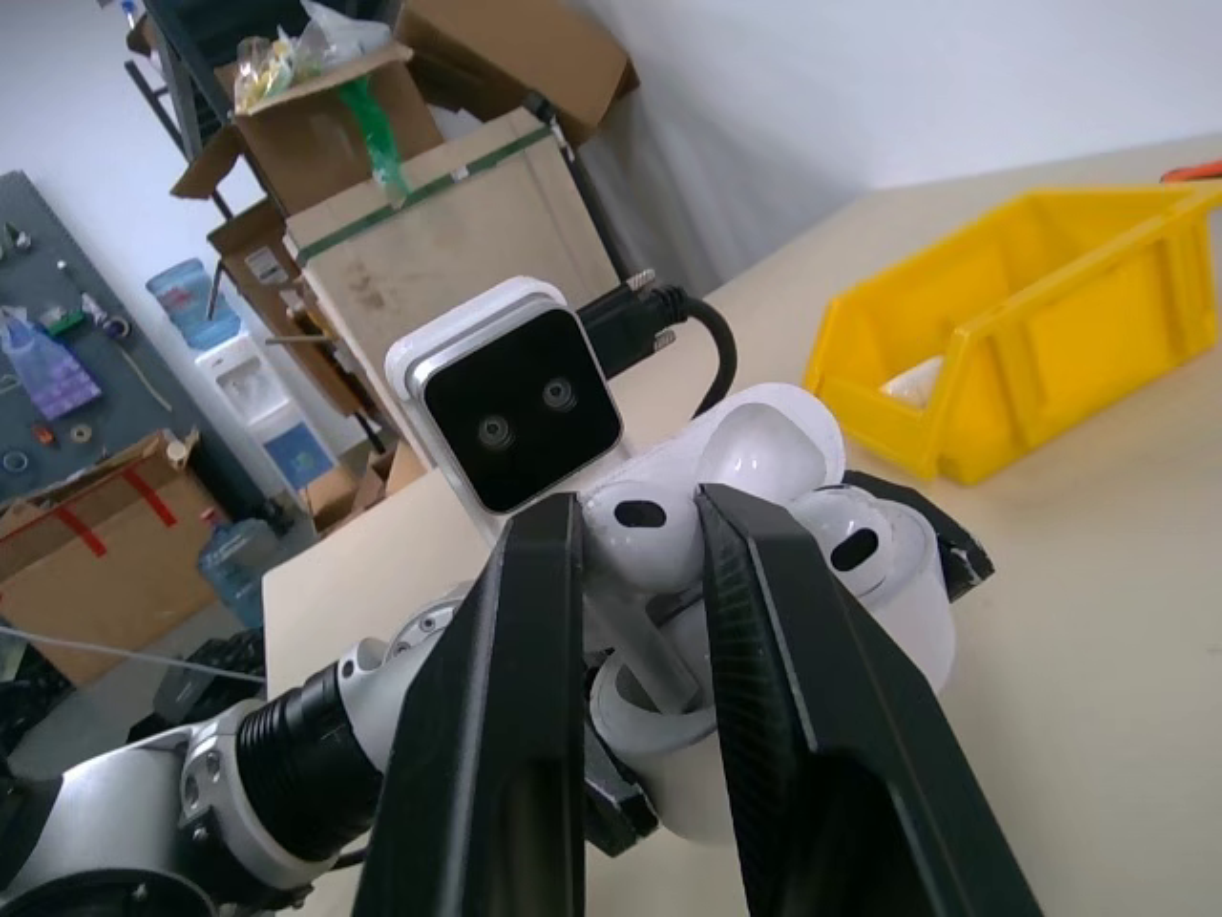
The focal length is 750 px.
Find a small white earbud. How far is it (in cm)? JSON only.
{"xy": [854, 535], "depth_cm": 11.2}
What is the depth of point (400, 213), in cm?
109.4
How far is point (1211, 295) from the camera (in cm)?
36.0
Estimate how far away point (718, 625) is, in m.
0.086
